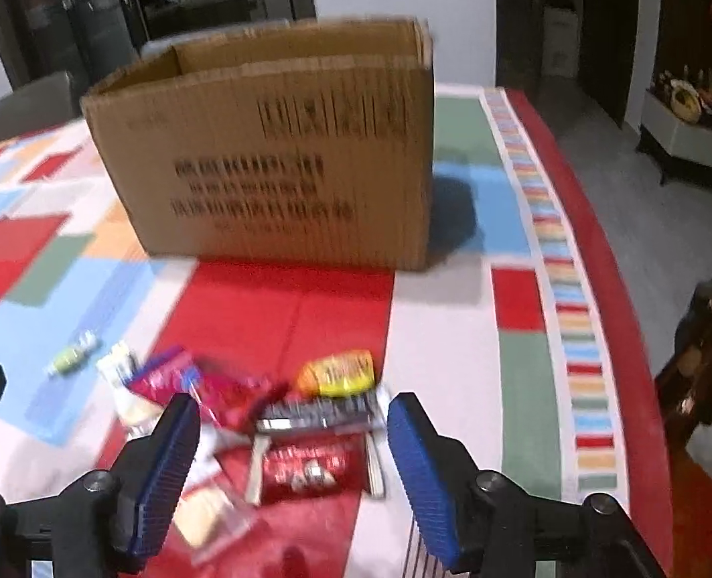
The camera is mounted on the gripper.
I'm trying to tell which is farther from the camera, pixel <148, 223> or pixel <41, 490>.
A) pixel <41, 490>
B) pixel <148, 223>
B)
Less than 10cm between the lens and the red foil snack packet at pixel <313, 469>?
A) Yes
B) No
B)
What's the z-distance of pixel <126, 90> from the camera?
A) 3.9cm
B) 13.9cm
C) 7.4cm
D) 26.3cm
D)
Okay, pixel <120, 49> versus pixel <113, 453>: which one's closer to the camera?
A) pixel <120, 49>
B) pixel <113, 453>
B)
Report the point-to-point distance between the red foil snack packet at pixel <313, 469> and pixel <120, 49>.
A) 188.9cm
B) 53.6cm
C) 81.5cm
D) 124.1cm
A)
Guess how far pixel <609, 286> is from the lens.
A) 59.8cm
B) 131.4cm
C) 288.7cm
D) 27.2cm
D)
Distance of pixel <544, 327> from the lens?
A) 54.8cm
B) 25.6cm
B)
Between pixel <609, 286> and pixel <148, 223>, how far is it?
A) 56.5cm
B) 36.1cm
B)
